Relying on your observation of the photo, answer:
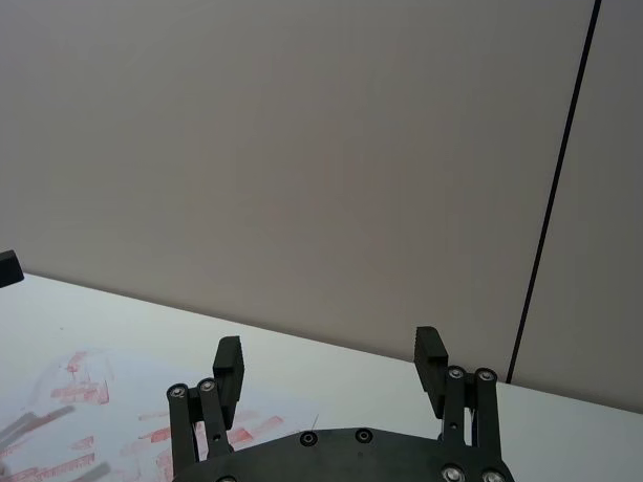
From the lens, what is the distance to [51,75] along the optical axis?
0.50m

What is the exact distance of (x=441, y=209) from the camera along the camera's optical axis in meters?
0.42

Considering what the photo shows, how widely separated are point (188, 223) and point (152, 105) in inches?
5.67

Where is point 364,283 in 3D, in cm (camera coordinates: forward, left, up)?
(46.8, -4.9, -4.8)

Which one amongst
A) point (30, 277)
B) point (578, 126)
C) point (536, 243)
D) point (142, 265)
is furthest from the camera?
point (30, 277)

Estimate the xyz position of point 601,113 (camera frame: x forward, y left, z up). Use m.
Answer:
(0.363, -0.249, 0.113)

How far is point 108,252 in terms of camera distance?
0.55m

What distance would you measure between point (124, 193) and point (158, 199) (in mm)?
51

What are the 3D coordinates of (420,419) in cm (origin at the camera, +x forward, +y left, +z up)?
(38.4, -9.2, -16.7)

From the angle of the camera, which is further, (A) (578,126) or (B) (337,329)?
(B) (337,329)

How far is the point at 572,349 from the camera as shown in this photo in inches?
16.83

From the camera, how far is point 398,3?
1.232ft

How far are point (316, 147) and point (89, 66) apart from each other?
0.962ft

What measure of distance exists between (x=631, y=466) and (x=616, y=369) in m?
0.10

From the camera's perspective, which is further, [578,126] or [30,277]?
[30,277]

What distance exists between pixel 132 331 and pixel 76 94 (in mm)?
297

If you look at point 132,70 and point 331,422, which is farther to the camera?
point 132,70

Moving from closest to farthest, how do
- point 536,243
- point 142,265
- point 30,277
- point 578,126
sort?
point 578,126, point 536,243, point 142,265, point 30,277

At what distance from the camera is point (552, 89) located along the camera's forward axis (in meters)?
0.37

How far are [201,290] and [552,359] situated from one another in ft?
1.36

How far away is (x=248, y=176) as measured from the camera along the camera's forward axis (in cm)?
46.8

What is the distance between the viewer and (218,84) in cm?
44.8

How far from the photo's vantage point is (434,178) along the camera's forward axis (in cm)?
41.6
